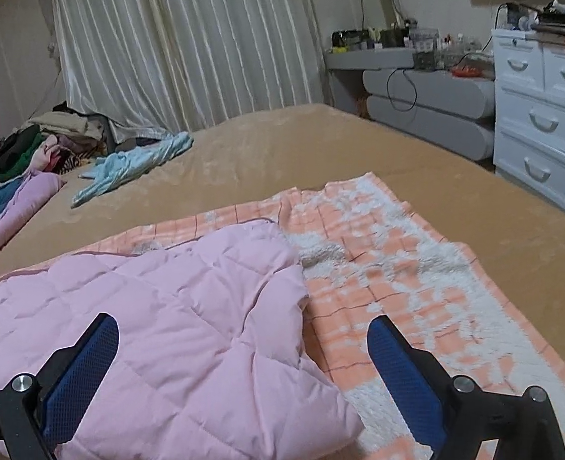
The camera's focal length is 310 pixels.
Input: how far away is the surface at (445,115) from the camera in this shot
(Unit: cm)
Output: 130.4 centimeters.
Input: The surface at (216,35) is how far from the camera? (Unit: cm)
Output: 214.4 centimeters.
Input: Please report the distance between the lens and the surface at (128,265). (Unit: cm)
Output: 31.8 centimeters.
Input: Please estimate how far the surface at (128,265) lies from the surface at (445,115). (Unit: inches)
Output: 59.9 inches.
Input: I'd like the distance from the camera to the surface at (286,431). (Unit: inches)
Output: 6.4 inches.
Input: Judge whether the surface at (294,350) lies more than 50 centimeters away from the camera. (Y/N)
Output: N.
